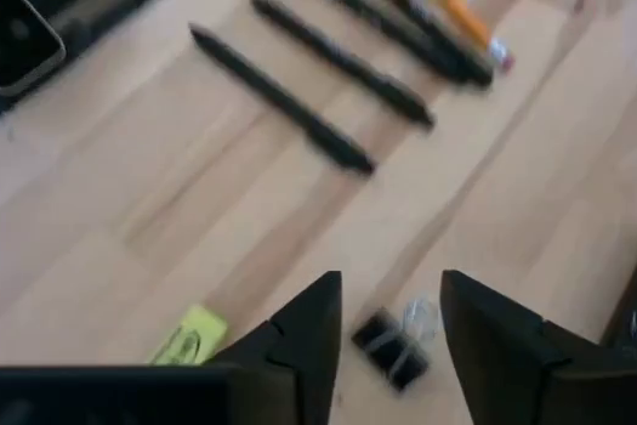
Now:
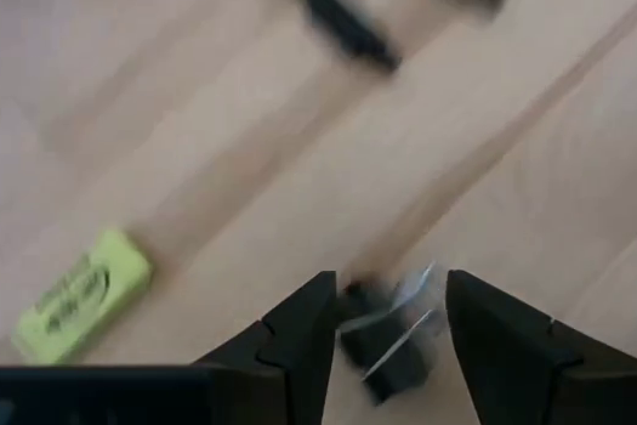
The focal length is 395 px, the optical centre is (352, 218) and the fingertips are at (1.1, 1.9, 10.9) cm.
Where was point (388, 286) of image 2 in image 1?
[391, 317]
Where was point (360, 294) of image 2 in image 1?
[373, 323]
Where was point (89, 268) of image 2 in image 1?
[183, 334]
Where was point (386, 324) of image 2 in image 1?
[396, 340]
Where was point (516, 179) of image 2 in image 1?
[456, 238]
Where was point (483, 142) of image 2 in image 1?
[434, 216]
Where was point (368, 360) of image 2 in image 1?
[390, 365]
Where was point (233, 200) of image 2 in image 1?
[276, 274]
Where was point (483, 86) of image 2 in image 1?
[430, 178]
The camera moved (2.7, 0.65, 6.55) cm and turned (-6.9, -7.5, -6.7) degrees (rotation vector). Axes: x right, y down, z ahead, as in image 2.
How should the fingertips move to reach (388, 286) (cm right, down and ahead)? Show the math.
Match in image 1: (391, 317)
Lens distortion: small
Corrected for the turn = (391, 317) rotated by (6.9, 7.5, 6.7) degrees = (433, 276)
Disparity in x = 433 − 388 = 45 px
Pixels from centre = 433 − 352 = 81 px
Depth = (focal length × move right − pixels from centre × move ahead) ÷ disparity = (395 × 2.7 − 81 × 6.55) ÷ 45 = (1066.5 − 530.55) ÷ 45 = 535.95 ÷ 45 = 11.9 cm
Right of the camera = (x − centre x) × depth ÷ focal length = (388 − 352) × 11.9 ÷ 395 = 1.1 cm
Down from the camera = (y − centre y) × depth ÷ focal length = (286 − 218) × 11.9 ÷ 395 = 2.0 cm
Offset = (right, down, depth) − fingertips = (1.1, 2.0, 11.9) − (1.1, 1.9, 10.9) = (0.0, 0.1, 1.0) cm
Is that point where the fingertips would close? maybe
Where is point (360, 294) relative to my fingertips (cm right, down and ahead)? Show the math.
Match in image 1: (373, 323)
Lens distortion: small
Corrected for the turn = (373, 323) rotated by (6.9, 7.5, 6.7) degrees = (415, 279)
Disparity in x = 415 − 360 = 55 px
Pixels from centre = 415 − 352 = 63 px
Depth = (focal length × move right − pixels from centre × move ahead) ÷ disparity = (395 × 2.7 − 63 × 6.55) ÷ 55 = (1066.5 − 412.65) ÷ 55 = 653.85 ÷ 55 = 11.9 cm
Right of the camera = (x − centre x) × depth ÷ focal length = (360 − 352) × 11.9 ÷ 395 = 0.2 cm
Down from the camera = (y − centre y) × depth ÷ focal length = (294 − 218) × 11.9 ÷ 395 = 2.3 cm
Offset = (right, down, depth) − fingertips = (0.2, 2.3, 11.9) − (1.1, 1.9, 10.9) = (-0.9, 0.4, 1.0) cm
Is that point where the fingertips would close? maybe
